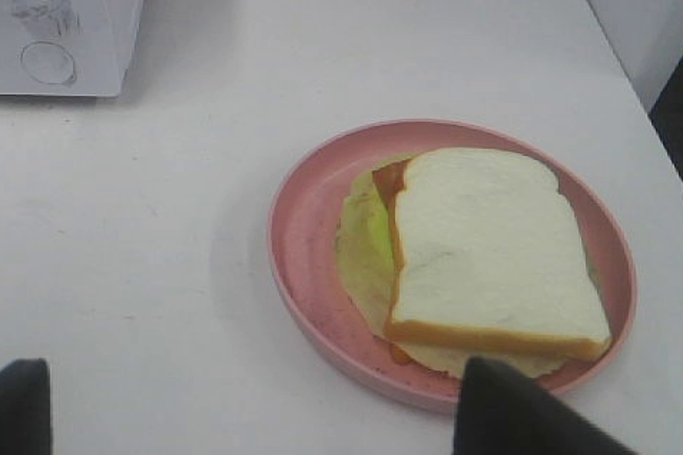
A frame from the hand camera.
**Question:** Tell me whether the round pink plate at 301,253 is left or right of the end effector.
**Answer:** Confirmed: right.

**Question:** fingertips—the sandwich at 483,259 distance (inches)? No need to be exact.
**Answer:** Roughly 11 inches.

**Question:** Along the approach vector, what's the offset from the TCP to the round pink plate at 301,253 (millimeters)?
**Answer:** Around 303 millimeters to go.

